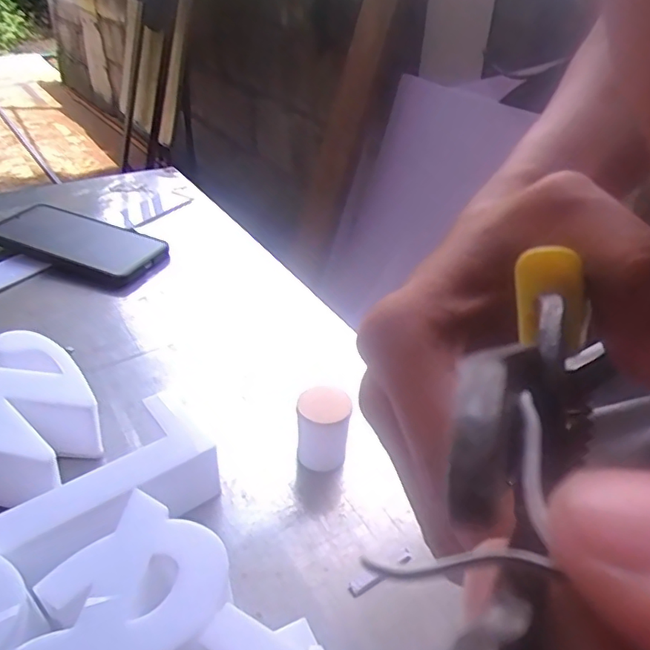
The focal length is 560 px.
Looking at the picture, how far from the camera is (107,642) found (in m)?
0.220

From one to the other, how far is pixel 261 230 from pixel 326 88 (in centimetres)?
40.0

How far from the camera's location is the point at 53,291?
49.4cm

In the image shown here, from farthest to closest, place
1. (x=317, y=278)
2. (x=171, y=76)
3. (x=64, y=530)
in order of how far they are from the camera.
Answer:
(x=171, y=76), (x=317, y=278), (x=64, y=530)

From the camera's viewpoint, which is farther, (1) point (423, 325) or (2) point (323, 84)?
(2) point (323, 84)

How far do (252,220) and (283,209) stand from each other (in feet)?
0.362

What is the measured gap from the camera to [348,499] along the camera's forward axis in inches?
12.99

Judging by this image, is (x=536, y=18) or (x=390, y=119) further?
(x=390, y=119)

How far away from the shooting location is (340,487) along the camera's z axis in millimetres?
337

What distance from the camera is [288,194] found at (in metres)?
1.492

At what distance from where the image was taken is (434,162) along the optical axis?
127.1cm

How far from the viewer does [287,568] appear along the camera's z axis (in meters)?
0.295

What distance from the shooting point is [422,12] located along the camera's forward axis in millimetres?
1073

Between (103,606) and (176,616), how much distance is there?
0.031 m

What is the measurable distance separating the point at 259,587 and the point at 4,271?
1.272ft

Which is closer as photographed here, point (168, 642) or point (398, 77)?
point (168, 642)

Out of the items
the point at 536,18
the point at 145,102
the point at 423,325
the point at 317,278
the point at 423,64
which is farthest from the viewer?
the point at 145,102

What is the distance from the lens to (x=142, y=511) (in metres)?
0.270

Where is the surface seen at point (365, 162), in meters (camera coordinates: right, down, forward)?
(0.088, -0.354, 1.224)

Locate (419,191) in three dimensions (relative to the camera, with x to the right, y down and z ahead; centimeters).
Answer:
(21.8, -30.7, 129.9)

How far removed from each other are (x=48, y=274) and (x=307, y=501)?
341 millimetres

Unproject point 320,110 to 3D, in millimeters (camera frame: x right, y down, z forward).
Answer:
(-13, -566, 1484)

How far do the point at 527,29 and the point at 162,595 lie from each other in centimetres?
105.8
